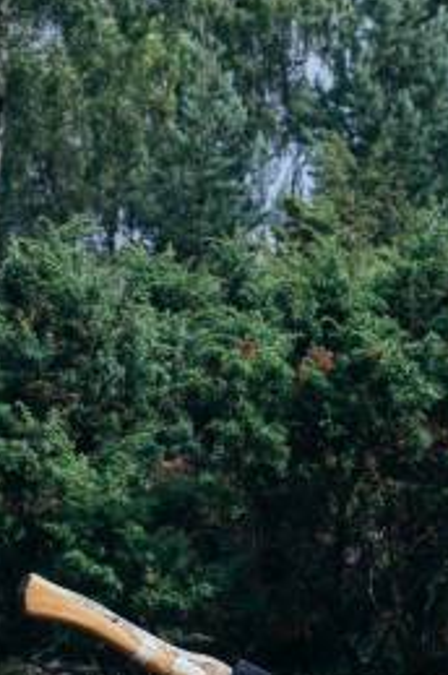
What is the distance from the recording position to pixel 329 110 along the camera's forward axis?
25113mm

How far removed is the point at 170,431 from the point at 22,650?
3.09 ft

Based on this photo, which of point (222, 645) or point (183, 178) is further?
point (183, 178)

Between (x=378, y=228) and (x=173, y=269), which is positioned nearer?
(x=173, y=269)

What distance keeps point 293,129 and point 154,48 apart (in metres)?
3.63

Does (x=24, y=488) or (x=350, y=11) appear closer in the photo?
(x=24, y=488)

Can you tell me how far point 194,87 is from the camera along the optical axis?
2556 centimetres

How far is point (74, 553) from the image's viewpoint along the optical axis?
5.38 m

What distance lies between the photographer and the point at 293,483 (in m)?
5.49

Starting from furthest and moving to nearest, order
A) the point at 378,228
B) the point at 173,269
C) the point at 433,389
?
the point at 378,228 → the point at 173,269 → the point at 433,389

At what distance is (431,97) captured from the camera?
2506 cm

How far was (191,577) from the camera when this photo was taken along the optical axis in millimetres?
5424

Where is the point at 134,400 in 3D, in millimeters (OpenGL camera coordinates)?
(-331, -230, -6194)

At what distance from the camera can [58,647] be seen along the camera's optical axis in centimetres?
577

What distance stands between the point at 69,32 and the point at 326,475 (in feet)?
70.0

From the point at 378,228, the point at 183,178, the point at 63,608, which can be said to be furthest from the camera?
the point at 183,178

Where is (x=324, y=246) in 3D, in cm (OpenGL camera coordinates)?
(34, 31, -583)

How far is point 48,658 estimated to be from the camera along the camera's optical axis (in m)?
5.81

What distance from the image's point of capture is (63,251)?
639 centimetres

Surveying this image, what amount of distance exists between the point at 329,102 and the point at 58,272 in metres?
19.4

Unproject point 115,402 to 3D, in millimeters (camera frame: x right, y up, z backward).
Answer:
(-400, -241, -6225)

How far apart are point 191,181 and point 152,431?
18.9 meters

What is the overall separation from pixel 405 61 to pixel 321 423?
66.8ft
